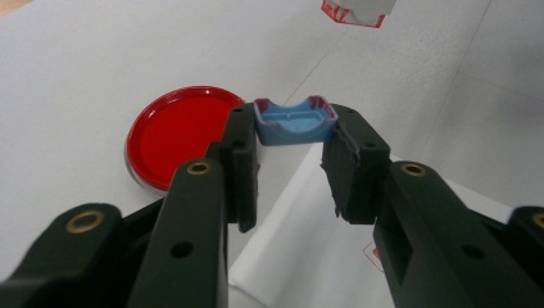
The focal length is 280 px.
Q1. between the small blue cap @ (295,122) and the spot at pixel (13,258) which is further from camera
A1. The more distant is the spot at pixel (13,258).

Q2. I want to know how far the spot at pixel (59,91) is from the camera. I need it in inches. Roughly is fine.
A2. 8 inches.

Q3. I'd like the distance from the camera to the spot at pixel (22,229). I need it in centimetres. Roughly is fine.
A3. I'd estimate 15 centimetres.

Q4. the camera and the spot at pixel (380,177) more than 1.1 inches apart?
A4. yes

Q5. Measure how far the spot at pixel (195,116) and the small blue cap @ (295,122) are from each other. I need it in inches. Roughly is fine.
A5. Looks like 4 inches.

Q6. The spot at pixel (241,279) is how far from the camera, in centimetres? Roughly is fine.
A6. About 13 centimetres.

